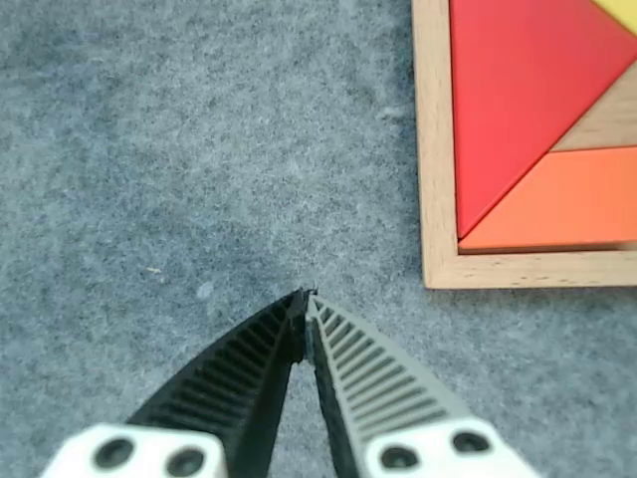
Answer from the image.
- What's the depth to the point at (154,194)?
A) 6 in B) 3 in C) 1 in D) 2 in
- A)
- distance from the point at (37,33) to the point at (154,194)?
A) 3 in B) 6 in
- A)
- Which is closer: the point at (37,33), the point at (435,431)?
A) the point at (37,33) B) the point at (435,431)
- B)
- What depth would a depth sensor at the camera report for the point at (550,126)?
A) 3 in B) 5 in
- B)
